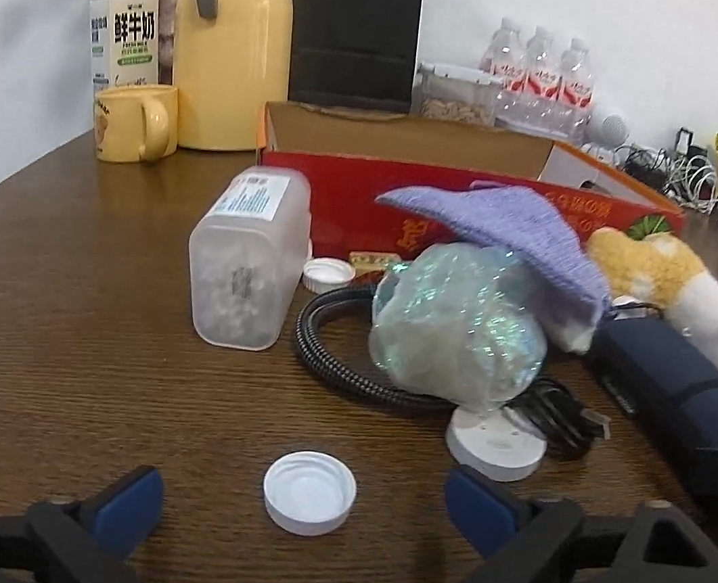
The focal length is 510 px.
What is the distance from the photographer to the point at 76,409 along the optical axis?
0.588 feet

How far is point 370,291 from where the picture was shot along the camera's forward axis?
0.892 ft

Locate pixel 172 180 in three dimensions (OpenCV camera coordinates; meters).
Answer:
(-0.171, -0.107, 0.444)

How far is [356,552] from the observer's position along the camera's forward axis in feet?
0.475

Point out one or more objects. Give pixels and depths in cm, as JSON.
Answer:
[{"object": "round dark wooden table", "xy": [5, 329], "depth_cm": 21.8}]

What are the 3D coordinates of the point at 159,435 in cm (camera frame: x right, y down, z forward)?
(-7.6, 5.4, 17.6)

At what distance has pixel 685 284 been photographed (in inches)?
11.02

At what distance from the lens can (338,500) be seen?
0.151 meters

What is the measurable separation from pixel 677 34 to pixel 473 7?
16.37 inches

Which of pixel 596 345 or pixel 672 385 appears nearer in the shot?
pixel 672 385

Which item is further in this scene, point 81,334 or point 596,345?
point 596,345

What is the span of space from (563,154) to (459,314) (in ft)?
1.388

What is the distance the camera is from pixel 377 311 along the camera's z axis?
0.643 ft

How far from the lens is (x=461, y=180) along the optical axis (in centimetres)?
29.7

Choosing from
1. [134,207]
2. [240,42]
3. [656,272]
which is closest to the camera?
[656,272]

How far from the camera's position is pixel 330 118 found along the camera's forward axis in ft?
1.593

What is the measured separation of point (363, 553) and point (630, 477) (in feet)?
0.410

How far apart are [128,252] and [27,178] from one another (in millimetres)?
255
